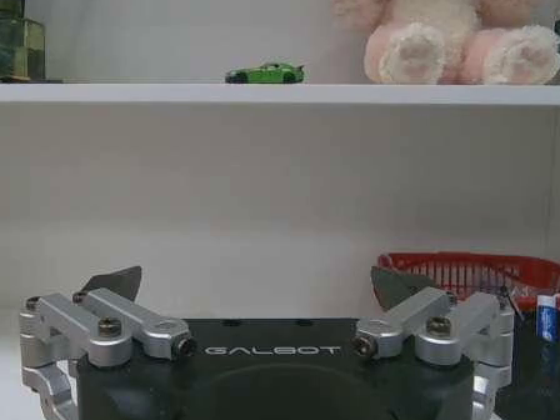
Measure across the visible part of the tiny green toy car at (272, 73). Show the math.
Physical span ≈ 7.8 cm
Edge pixels: (228, 73), (303, 73)
Span in pixels = 303 - 228 = 75 px
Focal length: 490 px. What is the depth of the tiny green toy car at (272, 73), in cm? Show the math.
Depth = focal length * physical span / span in pixels = 490 * 7.8 / 75 = 51.0 cm
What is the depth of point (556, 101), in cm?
46.2
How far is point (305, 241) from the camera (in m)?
0.740
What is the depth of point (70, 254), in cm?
77.5
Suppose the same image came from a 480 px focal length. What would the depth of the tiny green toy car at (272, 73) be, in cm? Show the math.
Depth = focal length * physical span / span in pixels = 480 * 7.8 / 75 = 49.9 cm
